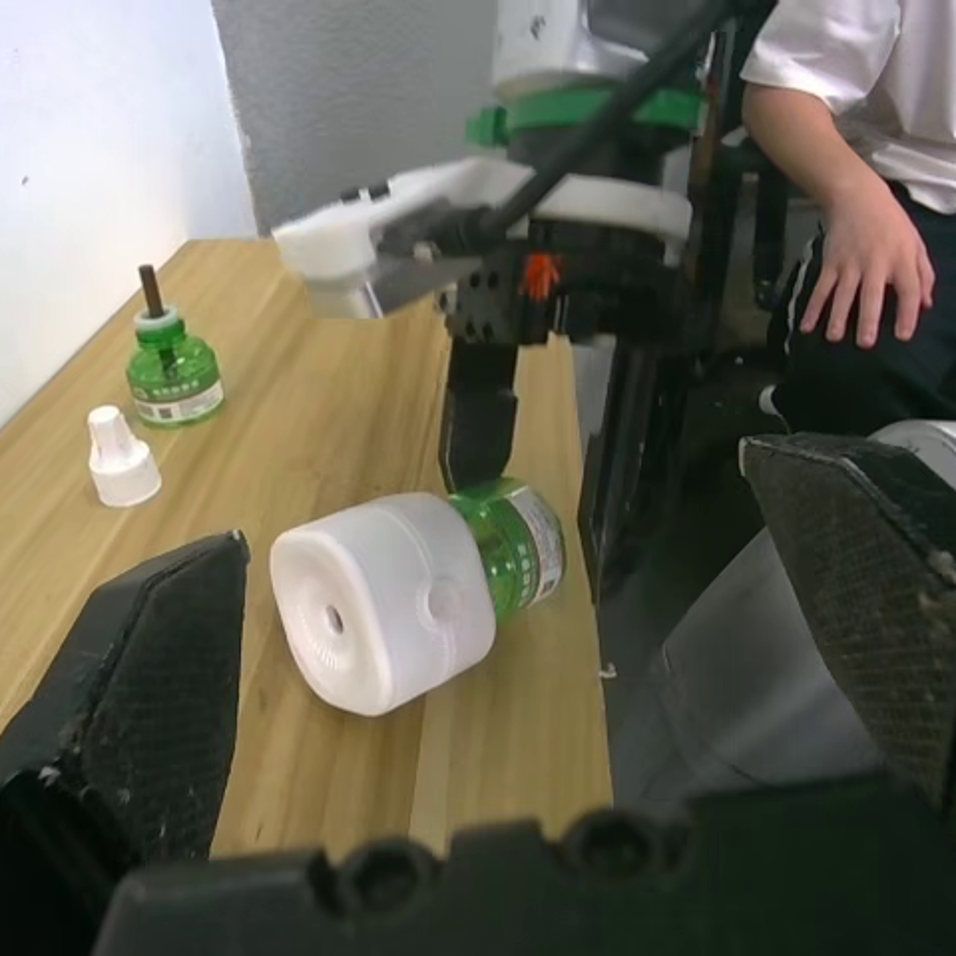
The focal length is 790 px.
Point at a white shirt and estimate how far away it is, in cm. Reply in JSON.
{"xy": [947, 90], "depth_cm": 83.6}
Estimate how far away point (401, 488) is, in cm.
33.7
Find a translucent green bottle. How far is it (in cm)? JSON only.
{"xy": [514, 526], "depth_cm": 24.8}
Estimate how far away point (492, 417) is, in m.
0.279
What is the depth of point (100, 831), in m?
0.064
